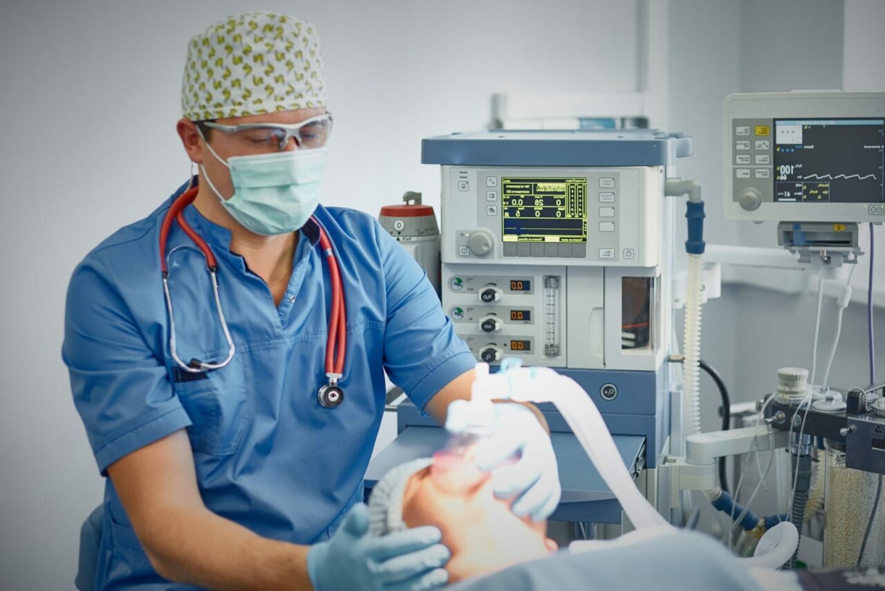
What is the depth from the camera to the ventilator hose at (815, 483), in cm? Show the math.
Edges: (820, 450), (807, 522)
Real span across the line of sight ≈ 17.0 cm
Apparent span = sqrt((820 - 807)^2 + (522 - 450)^2) = 73 px
Focal length ≈ 1030 px
Depth = focal length * real span / apparent span = 1030 * 17.0 / 73 = 239.9 cm
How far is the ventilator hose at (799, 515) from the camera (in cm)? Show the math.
Edges: (798, 454), (796, 563)
Real span across the line of sight ≈ 23.5 cm
Apparent span = sqrt((798 - 796)^2 + (563 - 454)^2) = 109 px
Depth = focal length * real span / apparent span = 1030 * 23.5 / 109 = 222.1 cm
